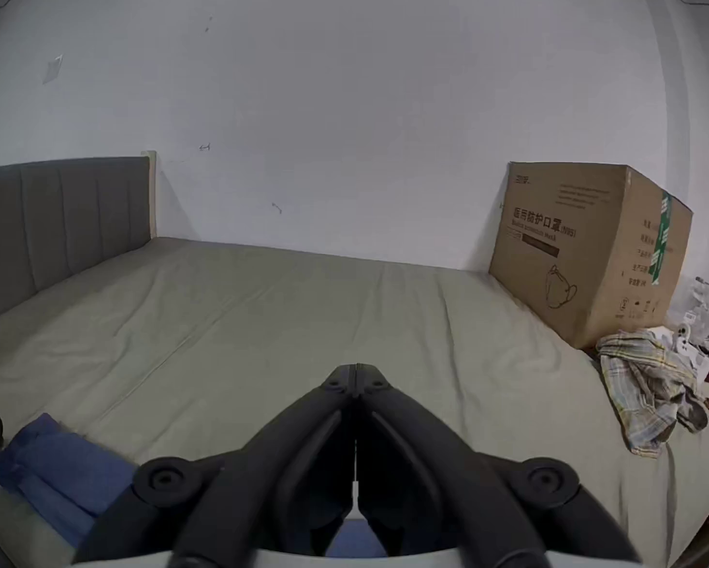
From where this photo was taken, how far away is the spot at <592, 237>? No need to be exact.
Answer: 54 centimetres
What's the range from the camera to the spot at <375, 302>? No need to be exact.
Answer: 72 centimetres
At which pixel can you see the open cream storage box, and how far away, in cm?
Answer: No open cream storage box visible
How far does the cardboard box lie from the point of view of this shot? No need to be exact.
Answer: 56 centimetres
